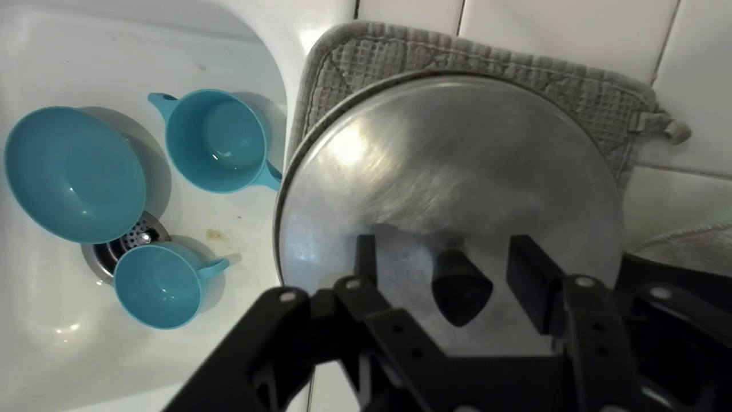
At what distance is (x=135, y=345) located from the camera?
1.755 ft

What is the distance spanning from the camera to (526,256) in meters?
0.146

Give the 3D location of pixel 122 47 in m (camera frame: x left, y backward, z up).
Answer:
(0.248, -0.424, 0.163)

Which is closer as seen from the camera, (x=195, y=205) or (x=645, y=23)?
(x=645, y=23)

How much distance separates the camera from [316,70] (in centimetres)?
23.6

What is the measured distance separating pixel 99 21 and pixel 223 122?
0.504 ft

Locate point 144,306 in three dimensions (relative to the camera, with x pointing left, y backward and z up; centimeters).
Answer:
(26.4, -49.6, -11.5)

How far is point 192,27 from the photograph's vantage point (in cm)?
41.0

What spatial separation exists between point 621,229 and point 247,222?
0.389 m

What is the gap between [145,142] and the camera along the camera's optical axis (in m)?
0.457

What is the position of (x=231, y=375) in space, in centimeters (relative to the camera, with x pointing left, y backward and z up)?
(2.8, -8.8, -3.5)

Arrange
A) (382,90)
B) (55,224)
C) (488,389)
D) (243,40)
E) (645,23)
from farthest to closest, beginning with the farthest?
(55,224) → (243,40) → (645,23) → (382,90) → (488,389)

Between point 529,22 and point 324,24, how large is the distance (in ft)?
0.369

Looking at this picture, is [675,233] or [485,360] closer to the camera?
[485,360]

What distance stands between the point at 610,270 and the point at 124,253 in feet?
1.690

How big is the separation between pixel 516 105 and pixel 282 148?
295 mm

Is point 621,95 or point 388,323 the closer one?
point 388,323

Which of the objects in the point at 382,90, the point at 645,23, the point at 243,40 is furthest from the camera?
the point at 243,40

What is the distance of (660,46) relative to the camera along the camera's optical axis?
0.228 meters

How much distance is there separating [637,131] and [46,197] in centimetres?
54.6

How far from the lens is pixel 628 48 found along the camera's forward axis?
22.9 cm

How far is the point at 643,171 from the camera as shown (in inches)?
9.78

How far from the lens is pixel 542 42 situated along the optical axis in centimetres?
23.1
